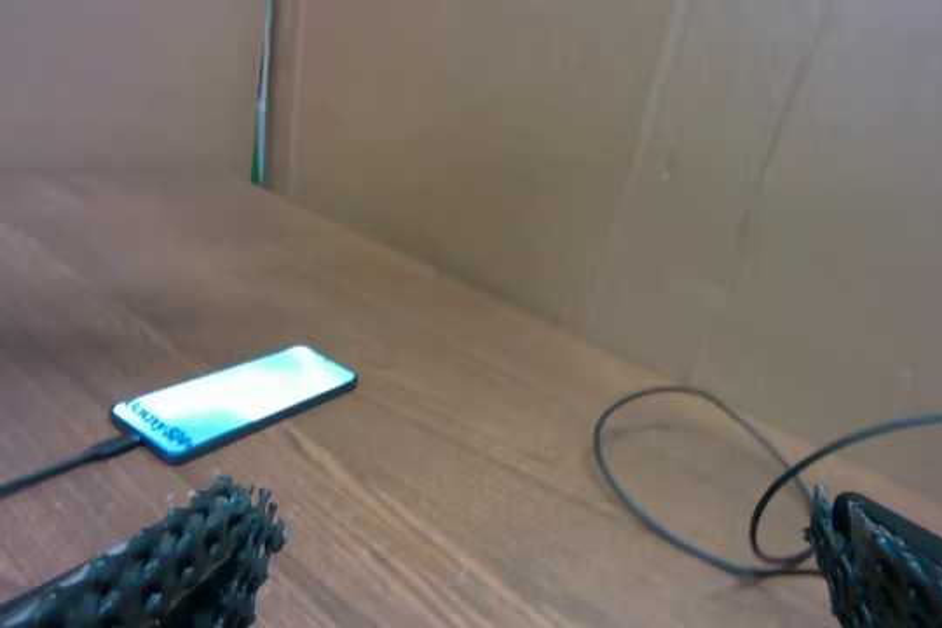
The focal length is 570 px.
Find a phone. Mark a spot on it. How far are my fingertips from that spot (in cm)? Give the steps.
Where the fingertips would meet: pixel (552, 519), depth: about 9.5 cm
Phone: pixel (203, 412), depth: about 39.4 cm
Forward = object depth - fingertip depth = 39.4 - 9.5 = 29.9 cm
Right of the fingertips: about -24.5 cm
Down from the fingertips: about 3.6 cm
Distance = sqrt(forward^2 + right^2 + down^2) = sqrt(29.9^2 + (-24.5)^2 + 3.6^2) = 38.8 cm
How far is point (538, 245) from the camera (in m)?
0.736
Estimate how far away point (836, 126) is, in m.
0.536
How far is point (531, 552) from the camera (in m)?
0.361
